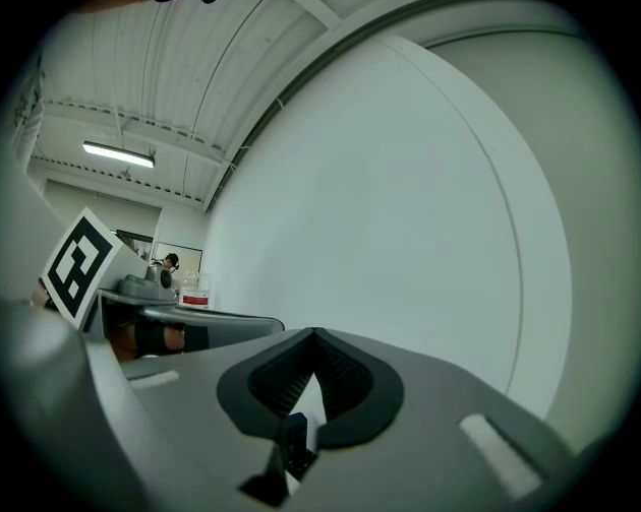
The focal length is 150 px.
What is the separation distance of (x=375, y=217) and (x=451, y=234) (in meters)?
0.151

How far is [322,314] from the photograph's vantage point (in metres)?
0.378

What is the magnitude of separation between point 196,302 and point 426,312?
1435 mm

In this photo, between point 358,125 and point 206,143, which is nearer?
point 358,125

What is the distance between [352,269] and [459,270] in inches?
8.11

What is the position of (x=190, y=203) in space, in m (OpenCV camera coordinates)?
(-3.068, -1.231, 2.901)

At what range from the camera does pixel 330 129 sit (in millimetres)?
487

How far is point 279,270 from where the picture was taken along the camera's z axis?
554 millimetres

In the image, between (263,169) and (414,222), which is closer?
(414,222)

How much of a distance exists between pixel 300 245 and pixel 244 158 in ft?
5.942

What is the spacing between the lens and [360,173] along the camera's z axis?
35.9cm

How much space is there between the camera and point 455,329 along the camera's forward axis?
18.0 cm

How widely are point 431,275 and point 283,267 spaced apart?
44.7 cm

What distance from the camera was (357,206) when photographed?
0.353 meters

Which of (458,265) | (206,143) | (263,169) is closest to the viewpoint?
(458,265)

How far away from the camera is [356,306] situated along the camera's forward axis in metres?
0.314

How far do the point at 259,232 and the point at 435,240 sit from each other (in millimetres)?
725

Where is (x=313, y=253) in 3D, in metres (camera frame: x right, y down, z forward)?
(-0.019, -0.007, 0.436)

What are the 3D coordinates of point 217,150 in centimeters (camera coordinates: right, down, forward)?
(-143.7, -145.8, 164.7)

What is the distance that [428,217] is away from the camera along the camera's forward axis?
23.6 cm

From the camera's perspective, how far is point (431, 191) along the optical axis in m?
0.235

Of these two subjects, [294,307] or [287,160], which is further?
[287,160]

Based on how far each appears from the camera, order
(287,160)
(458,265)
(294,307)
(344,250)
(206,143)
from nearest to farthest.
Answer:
1. (458,265)
2. (344,250)
3. (294,307)
4. (287,160)
5. (206,143)
